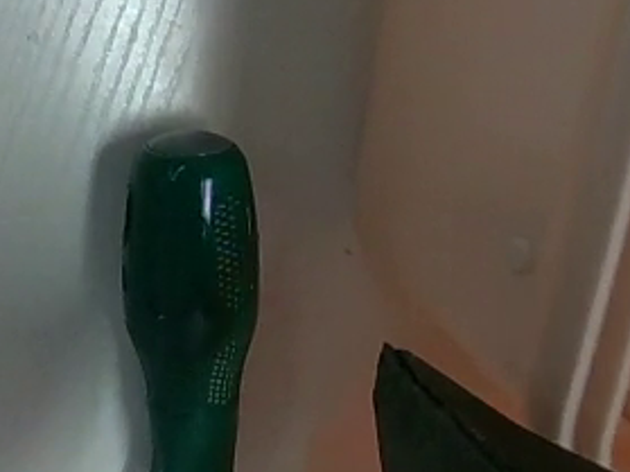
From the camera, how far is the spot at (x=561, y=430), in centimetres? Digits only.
14.0
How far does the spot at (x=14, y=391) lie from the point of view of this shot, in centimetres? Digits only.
20.6
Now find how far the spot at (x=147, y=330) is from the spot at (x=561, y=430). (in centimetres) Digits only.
9.3
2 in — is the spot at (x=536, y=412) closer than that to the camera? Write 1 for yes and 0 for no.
0
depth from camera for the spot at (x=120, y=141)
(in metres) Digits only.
0.200
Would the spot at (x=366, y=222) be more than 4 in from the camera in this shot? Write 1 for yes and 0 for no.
1
